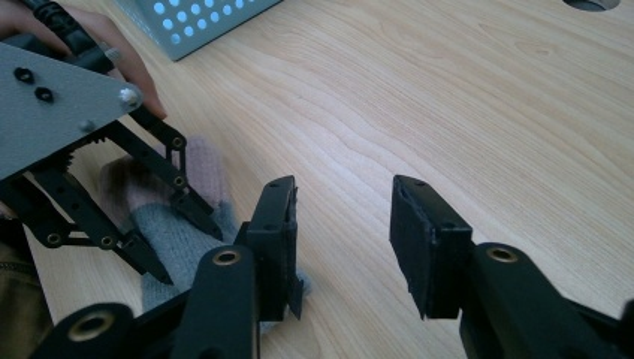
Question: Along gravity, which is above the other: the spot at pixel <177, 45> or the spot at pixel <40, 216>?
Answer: the spot at pixel <40, 216>

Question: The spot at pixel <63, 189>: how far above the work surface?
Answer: 7.7cm

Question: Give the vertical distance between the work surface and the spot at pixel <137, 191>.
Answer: 3.6cm

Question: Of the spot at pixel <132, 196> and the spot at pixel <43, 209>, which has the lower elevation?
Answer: the spot at pixel <132, 196>

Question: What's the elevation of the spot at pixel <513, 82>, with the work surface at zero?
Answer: 0.0cm

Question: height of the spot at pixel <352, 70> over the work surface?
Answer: 0.0cm

